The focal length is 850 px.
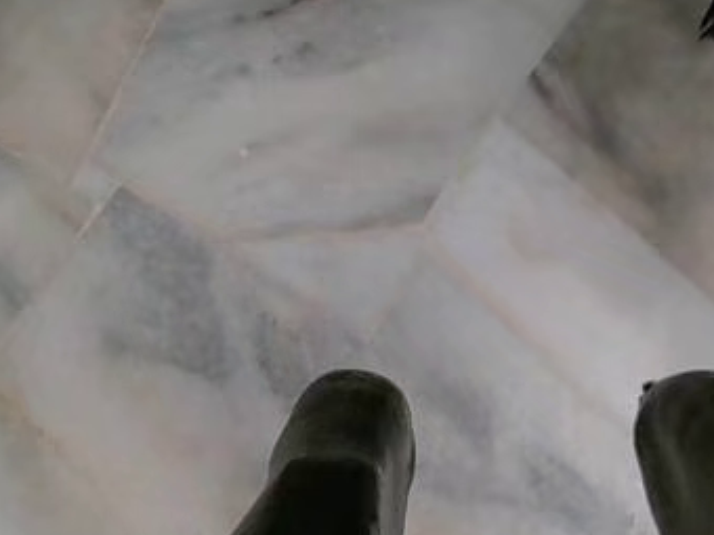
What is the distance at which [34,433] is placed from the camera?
69.4 centimetres

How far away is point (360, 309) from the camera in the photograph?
678 millimetres

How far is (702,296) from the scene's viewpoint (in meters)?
0.640

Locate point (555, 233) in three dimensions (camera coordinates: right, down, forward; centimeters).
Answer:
(15.7, -2.6, 67.1)

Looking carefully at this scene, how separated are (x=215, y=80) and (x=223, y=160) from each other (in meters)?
0.076

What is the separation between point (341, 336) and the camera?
2.215ft

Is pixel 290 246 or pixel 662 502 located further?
pixel 290 246

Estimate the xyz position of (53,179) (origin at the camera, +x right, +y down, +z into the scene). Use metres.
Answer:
(-0.264, -0.076, 0.759)

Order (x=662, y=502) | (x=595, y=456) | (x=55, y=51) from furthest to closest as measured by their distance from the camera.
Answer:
1. (x=55, y=51)
2. (x=595, y=456)
3. (x=662, y=502)

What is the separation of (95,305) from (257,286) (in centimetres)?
13.9

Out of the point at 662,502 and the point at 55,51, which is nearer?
the point at 662,502

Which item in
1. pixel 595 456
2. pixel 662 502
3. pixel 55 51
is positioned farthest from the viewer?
pixel 55 51

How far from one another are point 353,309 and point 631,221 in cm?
22.9

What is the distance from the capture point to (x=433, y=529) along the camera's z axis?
0.622 meters

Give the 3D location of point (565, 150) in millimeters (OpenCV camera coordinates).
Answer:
(169, -94, 689)

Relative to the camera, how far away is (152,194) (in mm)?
737

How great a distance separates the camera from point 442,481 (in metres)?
0.631

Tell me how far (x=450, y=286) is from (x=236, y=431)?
204 mm

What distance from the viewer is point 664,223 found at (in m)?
0.660

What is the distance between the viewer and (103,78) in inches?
30.68

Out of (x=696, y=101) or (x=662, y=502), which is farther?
(x=696, y=101)

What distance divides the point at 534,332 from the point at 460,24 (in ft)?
0.896

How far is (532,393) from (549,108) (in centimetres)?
23.5
